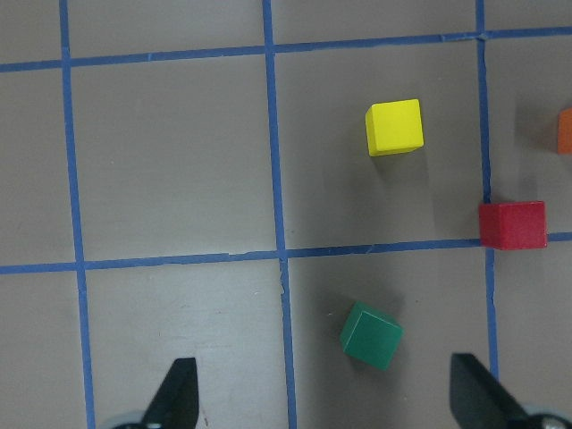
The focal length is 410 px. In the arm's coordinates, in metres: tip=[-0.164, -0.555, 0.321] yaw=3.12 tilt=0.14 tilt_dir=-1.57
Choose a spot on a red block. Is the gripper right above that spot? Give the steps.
Red block: at (511, 225)
Spot straight below the gripper: (302, 271)
Error right in the image ≈ 0.219 m
Error up in the image ≈ 0.049 m
Image right, in the arm's axes = (cos(yaw), sin(yaw)) = (cos(3.12), sin(3.12)) = (-1.000, 0.022)
Image up, in the arm's axes = (-sin(yaw), cos(yaw)) = (-0.022, -1.000)
Move = error right * image right + error up * image up = 0.219 * (-1.000, 0.022) + 0.049 * (-0.022, -1.000) = (-0.220, -0.044) m
Target = tip + move = (-0.164, -0.555) + (-0.220, -0.044) = (-0.384, -0.599) m
Distance to move = sqrt((-0.220)^2 + (-0.044)^2) = 0.224 m
Lined up (within 0.02 m)? 0.224 >= 0.02, so no
